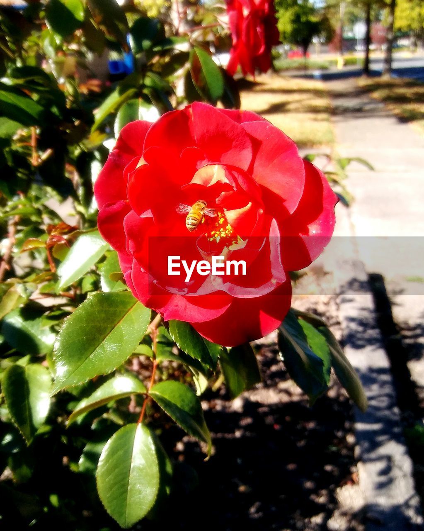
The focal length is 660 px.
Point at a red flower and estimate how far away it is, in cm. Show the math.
Location: (234, 226)
Edge pixels: (128, 124), (289, 305)
Apparent size = √((289 - 128)² + (305 - 124)²) = 242 px
True size ≈ 9.0 cm
Distance from the camera = focal length × true size / apparent size = 660 × 9.0 / 242 = 24.5 cm
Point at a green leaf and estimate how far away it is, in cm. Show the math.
Location: (129, 474)
Edge pixels: (124, 527), (132, 424)
Apparent size = √((132 - 124)² + (527 - 424)²) = 103 px
True size ≈ 4.7 cm
Distance from the camera = focal length × true size / apparent size = 660 × 4.7 / 103 = 30.1 cm
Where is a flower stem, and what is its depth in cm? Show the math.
Location: (155, 365)
Edge pixels: (139, 424), (158, 313)
Apparent size = √((158 - 139)² + (424 - 313)²) = 113 px
True size ≈ 5.3 cm
Distance from the camera = focal length × true size / apparent size = 660 × 5.3 / 113 = 31.0 cm
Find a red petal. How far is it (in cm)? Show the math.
Location: (176, 300)
Edge pixels: (133, 286), (221, 313)
Apparent size = √((221 - 133)² + (313 - 286)²) = 92 px
True size ≈ 3.4 cm
Distance from the camera = focal length × true size / apparent size = 660 × 3.4 / 92 = 24.4 cm
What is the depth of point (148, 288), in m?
0.24
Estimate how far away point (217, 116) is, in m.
0.24
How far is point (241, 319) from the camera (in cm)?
25.1
